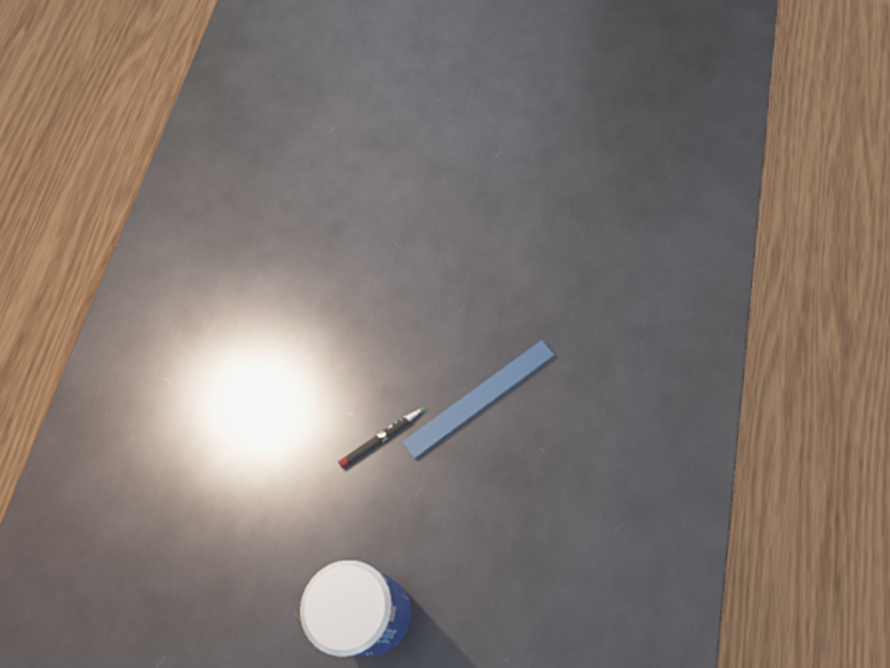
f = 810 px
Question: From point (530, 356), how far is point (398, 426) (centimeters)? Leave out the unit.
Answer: 14.1

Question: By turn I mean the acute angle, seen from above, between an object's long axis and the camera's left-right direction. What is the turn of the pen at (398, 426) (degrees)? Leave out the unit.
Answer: 34

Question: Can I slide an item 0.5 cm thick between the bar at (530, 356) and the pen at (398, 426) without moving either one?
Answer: yes

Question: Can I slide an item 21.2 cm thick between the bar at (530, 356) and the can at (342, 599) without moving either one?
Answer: no

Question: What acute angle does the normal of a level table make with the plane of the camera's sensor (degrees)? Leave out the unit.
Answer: 68

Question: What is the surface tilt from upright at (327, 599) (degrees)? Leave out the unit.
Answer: 90

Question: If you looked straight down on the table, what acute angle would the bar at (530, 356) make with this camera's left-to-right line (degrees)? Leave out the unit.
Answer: 36

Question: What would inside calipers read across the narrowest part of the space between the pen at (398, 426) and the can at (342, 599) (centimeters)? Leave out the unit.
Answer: 9.8

